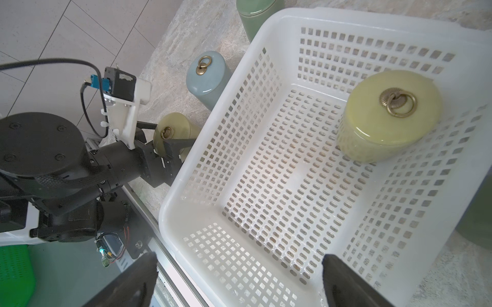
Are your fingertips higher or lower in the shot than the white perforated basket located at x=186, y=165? lower
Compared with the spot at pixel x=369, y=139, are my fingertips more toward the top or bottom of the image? bottom
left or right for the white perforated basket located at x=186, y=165 left
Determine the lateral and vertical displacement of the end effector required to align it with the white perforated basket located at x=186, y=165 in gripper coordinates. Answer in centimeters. left: 8.2 cm; down: 3.3 cm
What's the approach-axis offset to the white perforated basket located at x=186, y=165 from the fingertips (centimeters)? 16.6 cm
